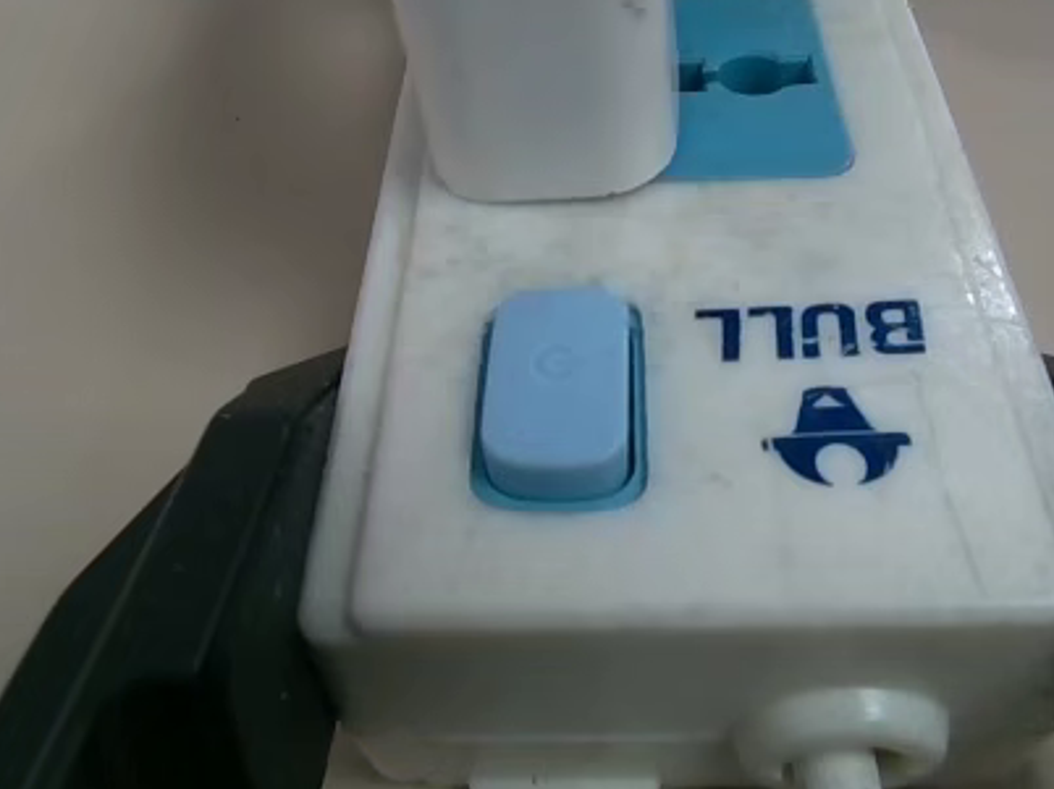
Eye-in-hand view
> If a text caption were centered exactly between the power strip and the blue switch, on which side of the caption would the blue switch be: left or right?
left
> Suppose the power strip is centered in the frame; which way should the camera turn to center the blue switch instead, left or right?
left
